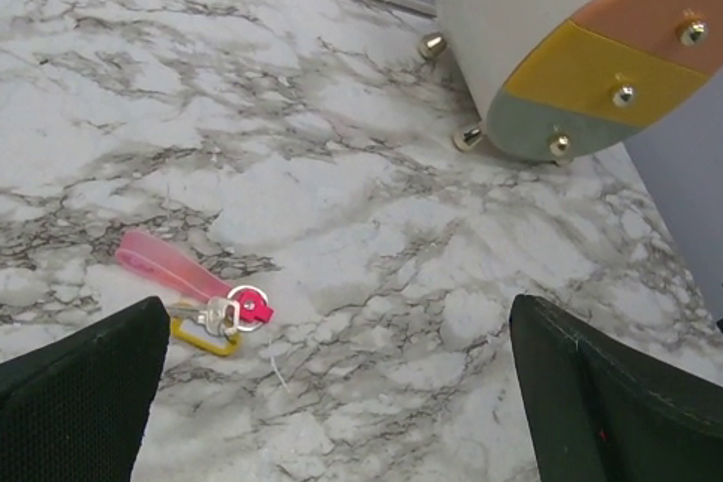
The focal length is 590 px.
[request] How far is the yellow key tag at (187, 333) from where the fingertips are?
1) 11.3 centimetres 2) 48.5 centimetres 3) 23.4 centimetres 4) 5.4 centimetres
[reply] 3) 23.4 centimetres
